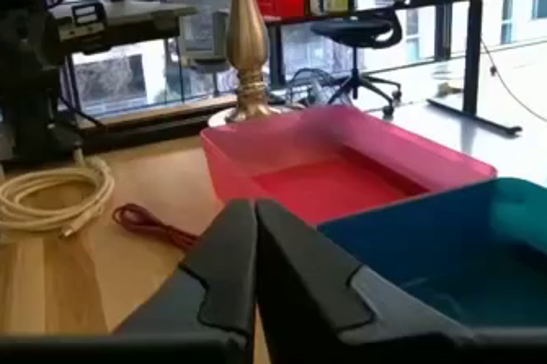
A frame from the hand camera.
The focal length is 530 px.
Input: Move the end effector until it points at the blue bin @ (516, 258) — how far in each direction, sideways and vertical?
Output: 22.3 cm right; 17.9 cm down.
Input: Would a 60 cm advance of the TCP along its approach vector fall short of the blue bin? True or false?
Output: False.
